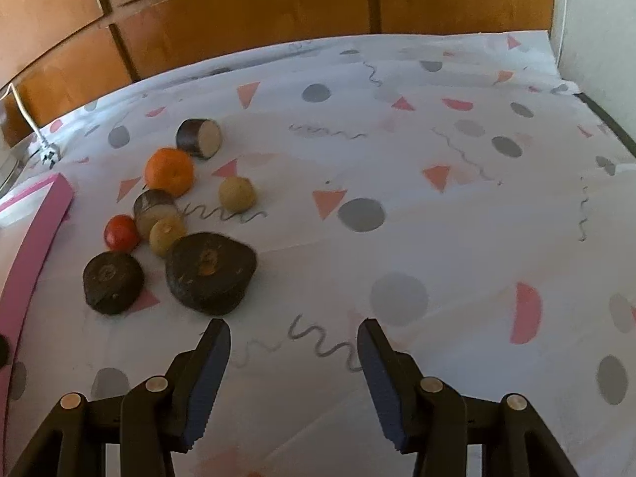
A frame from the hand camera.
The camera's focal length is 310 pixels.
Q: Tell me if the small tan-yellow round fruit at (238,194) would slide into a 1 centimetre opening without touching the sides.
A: No
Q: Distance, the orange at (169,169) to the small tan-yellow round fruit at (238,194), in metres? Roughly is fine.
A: approx 0.06 metres
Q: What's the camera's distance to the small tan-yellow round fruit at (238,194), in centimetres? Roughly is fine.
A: It's about 20 centimetres away.
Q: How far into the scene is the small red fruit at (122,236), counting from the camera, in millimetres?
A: 188 millimetres from the camera.
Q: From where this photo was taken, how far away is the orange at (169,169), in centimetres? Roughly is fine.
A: Around 21 centimetres.
